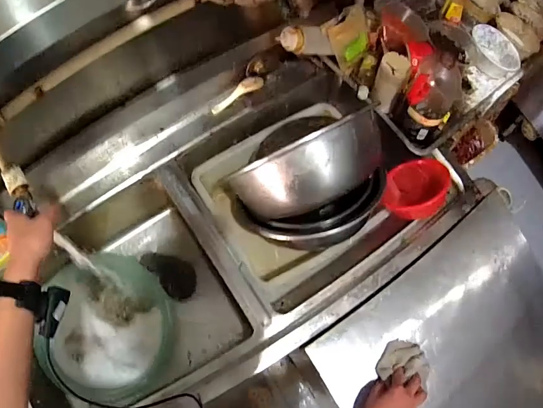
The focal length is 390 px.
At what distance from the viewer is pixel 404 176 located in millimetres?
879

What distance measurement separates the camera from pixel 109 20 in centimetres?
59.8

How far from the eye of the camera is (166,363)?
76.4 centimetres

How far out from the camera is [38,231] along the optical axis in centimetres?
43.2

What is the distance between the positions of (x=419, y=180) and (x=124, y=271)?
0.73m

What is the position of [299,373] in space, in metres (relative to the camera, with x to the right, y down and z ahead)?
(0.123, 0.581, 1.292)

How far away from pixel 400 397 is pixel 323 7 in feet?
2.73

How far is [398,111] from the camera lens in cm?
86.3

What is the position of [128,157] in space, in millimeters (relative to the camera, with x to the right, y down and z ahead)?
(-312, -108, 826)

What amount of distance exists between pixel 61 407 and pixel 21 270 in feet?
1.86

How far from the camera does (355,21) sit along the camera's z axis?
0.83 m

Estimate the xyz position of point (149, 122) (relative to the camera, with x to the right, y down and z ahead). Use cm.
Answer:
(-25.7, -18.1, 80.9)

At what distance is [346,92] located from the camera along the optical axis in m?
1.12

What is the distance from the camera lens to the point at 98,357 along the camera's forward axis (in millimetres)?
758

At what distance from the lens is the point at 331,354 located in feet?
2.27
